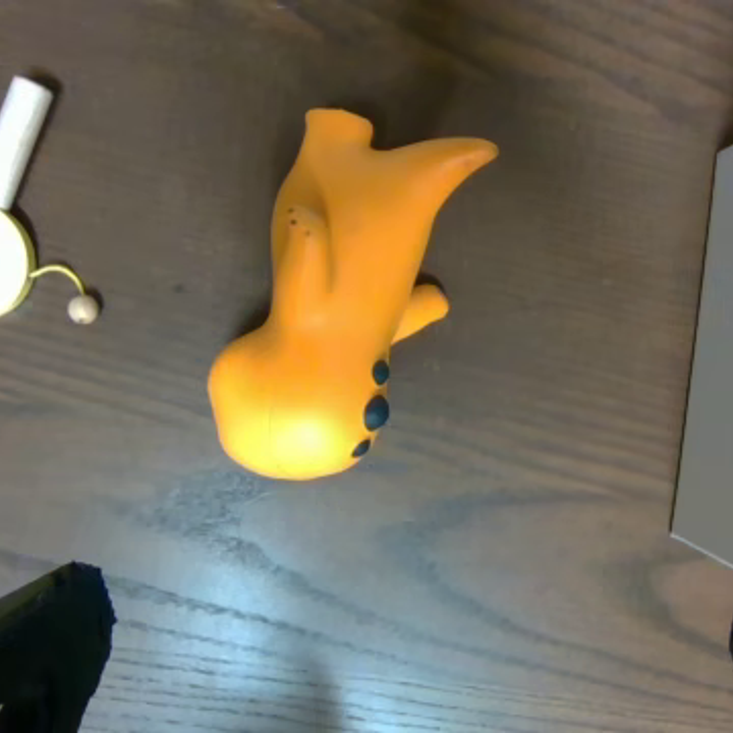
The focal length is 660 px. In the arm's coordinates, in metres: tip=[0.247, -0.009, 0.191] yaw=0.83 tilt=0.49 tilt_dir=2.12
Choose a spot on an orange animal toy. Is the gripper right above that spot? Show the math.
Orange animal toy: at (300, 373)
Going straight down, the gripper lands at: (351, 462)
Error right in the picture: about -0.018 m
Error up in the picture: about 0.033 m
Picture right, in the arm's axes = (cos(yaw), sin(yaw)) = (cos(0.83), sin(0.83)) = (0.675, 0.738)
Picture up, in the arm's axes = (-sin(yaw), cos(yaw)) = (-0.738, 0.675)
Move = error right * picture right + error up * picture up = -0.018 * (0.675, 0.738) + 0.033 * (-0.738, 0.675) = (-0.037, 0.009) m
Target = tip + move = (0.247, -0.009) + (-0.037, 0.009) = (0.210, 0.000) m
Distance to move = sqrt((-0.037)^2 + 0.009^2) = 0.038 m
Lined up (within 0.02 m)? 0.038 >= 0.02, so no
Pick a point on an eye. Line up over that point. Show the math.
Eye: at (377, 408)
Going straight down, the gripper lands at: (351, 462)
Error right in the picture: about 0.010 m
Error up in the picture: about 0.020 m
Picture right, in the arm's axes = (cos(yaw), sin(yaw)) = (cos(0.83), sin(0.83)) = (0.675, 0.738)
Picture up, in the arm's axes = (-sin(yaw), cos(yaw)) = (-0.738, 0.675)
Move = error right * picture right + error up * picture up = 0.010 * (0.675, 0.738) + 0.020 * (-0.738, 0.675) = (-0.008, 0.021) m
Target = tip + move = (0.247, -0.009) + (-0.008, 0.021) = (0.239, 0.012) m
Distance to move = sqrt((-0.008)^2 + 0.021^2) = 0.022 m
Lined up before moving (within 0.02 m)? 0.022 >= 0.02, so no
